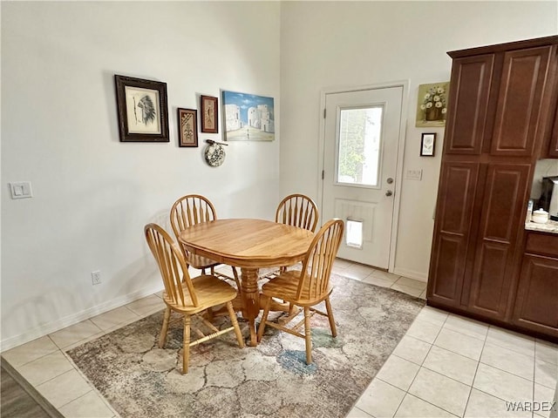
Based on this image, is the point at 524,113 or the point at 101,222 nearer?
the point at 524,113

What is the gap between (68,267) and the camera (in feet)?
7.77

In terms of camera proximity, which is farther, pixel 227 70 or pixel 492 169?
pixel 227 70

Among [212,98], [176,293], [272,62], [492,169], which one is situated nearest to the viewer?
[176,293]

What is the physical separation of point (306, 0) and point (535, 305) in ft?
12.2

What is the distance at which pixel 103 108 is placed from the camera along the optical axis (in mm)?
2396

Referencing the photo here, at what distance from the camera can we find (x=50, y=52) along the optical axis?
2.10 m

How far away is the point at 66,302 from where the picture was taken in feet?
7.84

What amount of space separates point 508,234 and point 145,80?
3103mm

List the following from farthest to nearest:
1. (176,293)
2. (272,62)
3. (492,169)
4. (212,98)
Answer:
(272,62) → (212,98) → (492,169) → (176,293)

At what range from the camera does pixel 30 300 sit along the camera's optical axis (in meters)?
2.21

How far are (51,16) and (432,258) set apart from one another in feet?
11.1

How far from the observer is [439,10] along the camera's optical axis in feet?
9.12

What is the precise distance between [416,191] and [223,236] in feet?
6.65

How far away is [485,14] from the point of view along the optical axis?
8.46ft

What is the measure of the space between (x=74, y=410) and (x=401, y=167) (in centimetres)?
319

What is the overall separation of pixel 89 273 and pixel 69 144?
3.36 feet

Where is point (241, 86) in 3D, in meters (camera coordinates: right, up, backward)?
(-0.42, 1.39, -3.52)

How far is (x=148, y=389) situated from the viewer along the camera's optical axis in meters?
1.78

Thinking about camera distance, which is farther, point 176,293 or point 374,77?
point 374,77

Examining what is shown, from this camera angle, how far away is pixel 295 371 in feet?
6.34

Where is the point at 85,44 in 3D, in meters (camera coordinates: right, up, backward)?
(-1.41, 1.20, -2.25)

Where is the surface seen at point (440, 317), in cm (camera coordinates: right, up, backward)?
(135, -90, -257)
